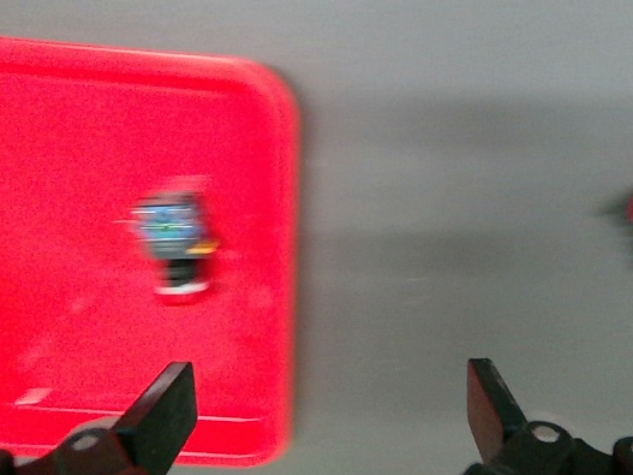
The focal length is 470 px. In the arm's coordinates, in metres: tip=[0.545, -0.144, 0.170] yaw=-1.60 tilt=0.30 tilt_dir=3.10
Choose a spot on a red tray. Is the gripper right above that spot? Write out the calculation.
Red tray: at (47, 161)
Spot straight below the gripper: (348, 207)
Offset right in the picture ≈ -0.203 m
Offset up in the picture ≈ 0.038 m
Picture right, in the arm's axes = (cos(yaw), sin(yaw)) = (cos(-1.60), sin(-1.60)) = (-0.029, -1.000)
Picture up, in the arm's axes = (-sin(yaw), cos(yaw)) = (1.000, -0.029)
Move = offset right × picture right + offset up × picture up = -0.203 × (-0.029, -1.000) + 0.038 × (1.000, -0.029) = (0.044, 0.202) m
Target = tip + move = (0.545, -0.144) + (0.044, 0.202) = (0.589, 0.058) m
Distance to move = √(0.044² + 0.202²) = 0.207 m
Lined up (within 0.02 m)? 0.207 ≥ 0.02, so no
